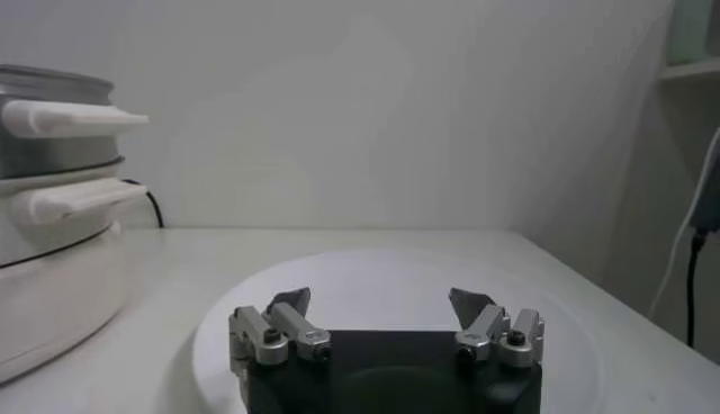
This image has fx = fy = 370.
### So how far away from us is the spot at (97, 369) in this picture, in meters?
Roughly 0.276 meters

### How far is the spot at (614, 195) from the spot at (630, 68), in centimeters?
Roughly 22.4 centimeters

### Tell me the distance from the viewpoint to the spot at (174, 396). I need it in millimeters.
Roughly 250 millimeters

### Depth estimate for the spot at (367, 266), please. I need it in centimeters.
Roughly 44.0 centimeters

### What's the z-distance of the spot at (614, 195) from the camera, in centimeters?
Roughly 69.3 centimeters

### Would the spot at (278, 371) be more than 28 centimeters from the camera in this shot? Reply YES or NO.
NO

